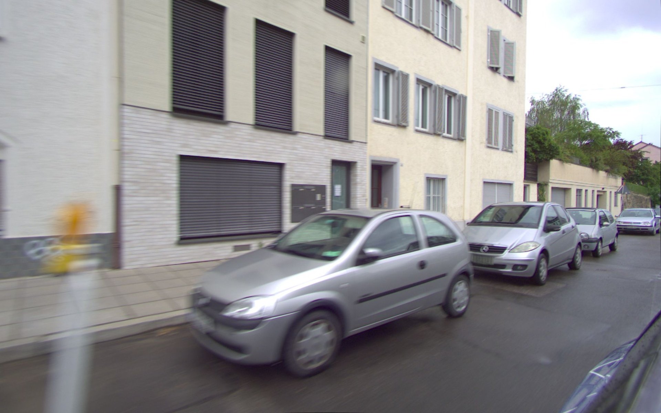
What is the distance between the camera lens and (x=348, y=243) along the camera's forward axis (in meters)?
4.96

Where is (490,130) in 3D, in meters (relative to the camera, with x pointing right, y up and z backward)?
(7.52, 3.18, -15.63)

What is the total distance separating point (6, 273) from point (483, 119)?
52.5ft

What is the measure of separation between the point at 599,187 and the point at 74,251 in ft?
117

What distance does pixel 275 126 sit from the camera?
802cm

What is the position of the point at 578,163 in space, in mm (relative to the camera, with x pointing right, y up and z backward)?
(18043, 2671, -24465)

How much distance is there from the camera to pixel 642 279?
6.77m

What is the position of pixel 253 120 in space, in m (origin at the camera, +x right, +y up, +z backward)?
(-1.67, 1.82, -7.89)

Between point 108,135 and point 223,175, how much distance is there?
2168 millimetres

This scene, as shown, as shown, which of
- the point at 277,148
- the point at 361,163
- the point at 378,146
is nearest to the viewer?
the point at 277,148

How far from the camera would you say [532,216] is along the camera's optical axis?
24.3 ft

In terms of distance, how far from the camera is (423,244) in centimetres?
553

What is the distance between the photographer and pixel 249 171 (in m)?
7.77

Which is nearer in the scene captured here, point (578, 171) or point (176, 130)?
point (176, 130)

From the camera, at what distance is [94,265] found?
5900 millimetres

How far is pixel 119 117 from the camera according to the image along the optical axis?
604cm

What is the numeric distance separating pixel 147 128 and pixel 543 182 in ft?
71.0

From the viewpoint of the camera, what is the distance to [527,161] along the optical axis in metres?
20.2

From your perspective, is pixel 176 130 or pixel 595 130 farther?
pixel 595 130

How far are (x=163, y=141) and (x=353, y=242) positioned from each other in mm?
4169

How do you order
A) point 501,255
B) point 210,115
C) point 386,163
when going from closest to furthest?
point 501,255, point 210,115, point 386,163

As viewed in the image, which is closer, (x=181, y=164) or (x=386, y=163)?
(x=181, y=164)

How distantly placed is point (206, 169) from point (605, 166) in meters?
32.6
